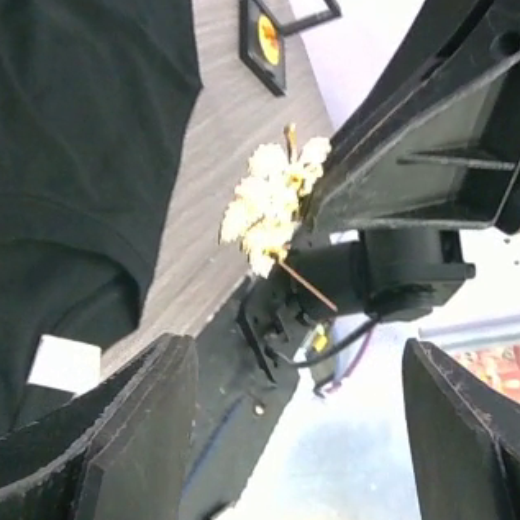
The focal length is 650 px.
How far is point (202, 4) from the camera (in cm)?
52.2
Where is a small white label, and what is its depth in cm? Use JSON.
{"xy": [68, 364], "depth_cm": 30.4}
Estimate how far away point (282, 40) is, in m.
0.639
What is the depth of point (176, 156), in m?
0.430
